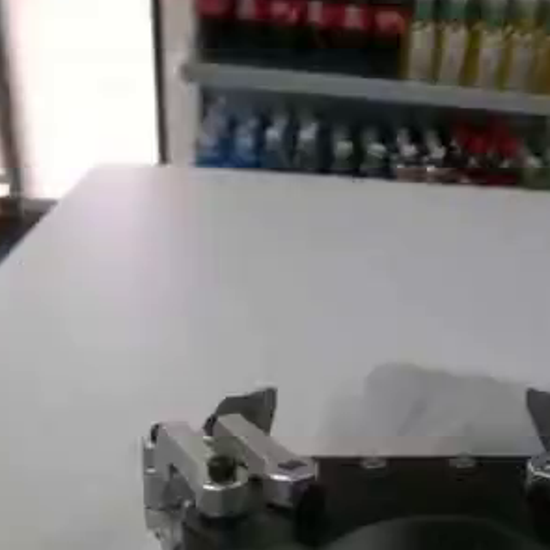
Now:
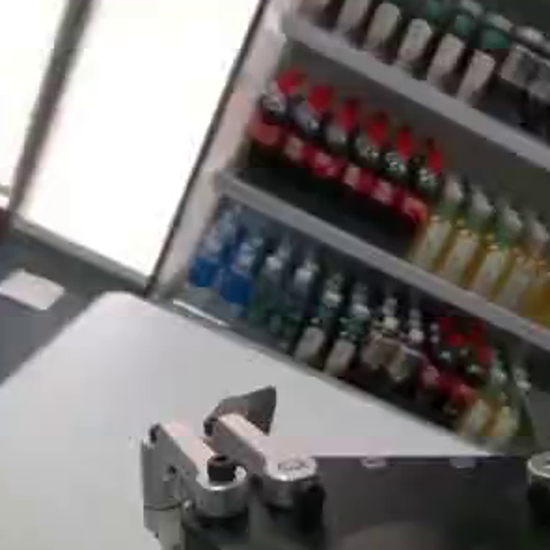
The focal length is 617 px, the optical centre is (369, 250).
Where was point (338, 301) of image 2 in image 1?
[350, 148]
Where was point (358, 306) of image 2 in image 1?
[373, 145]
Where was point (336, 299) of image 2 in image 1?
[348, 147]
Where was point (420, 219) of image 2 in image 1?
[400, 31]
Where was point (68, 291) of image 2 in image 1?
hidden
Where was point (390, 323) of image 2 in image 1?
[408, 151]
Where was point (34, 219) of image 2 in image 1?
[39, 194]
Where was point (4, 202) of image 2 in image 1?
[6, 189]
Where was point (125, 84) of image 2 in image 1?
[61, 24]
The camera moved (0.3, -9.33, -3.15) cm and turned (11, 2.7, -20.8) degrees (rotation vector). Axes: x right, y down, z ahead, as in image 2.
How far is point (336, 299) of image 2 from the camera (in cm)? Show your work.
In image 1: (348, 147)
Lens distortion: small
With the camera's turn undone = (348, 147) rotated by (-11, -2.7, 20.8) degrees = (336, 258)
Shift in y = 258 − 299 = -41 px
Pixels from centre = 258 − 250 = 8 px
Depth = (focal length × move down − pixels from centre × move ahead) ÷ shift = (617 × (-9.33) − 8 × (-3.15)) ÷ (-41) = (-5756.61 − (-25.2)) ÷ (-41) = -5731.41 ÷ (-41) = 139.8 cm
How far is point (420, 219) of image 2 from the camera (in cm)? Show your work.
In image 1: (400, 31)
Lens distortion: small
With the camera's turn undone = (400, 31) rotated by (-11, -2.7, 20.8) degrees = (422, 174)
Shift in y = 174 − 219 = -45 px
Pixels from centre = 174 − 250 = -76 px
Depth = (focal length × move down − pixels from centre × move ahead) ÷ shift = (617 × (-9.33) − (-76) × (-3.15)) ÷ (-45) = (-5756.61 − 239.4) ÷ (-45) = -5996.01 ÷ (-45) = 133.2 cm
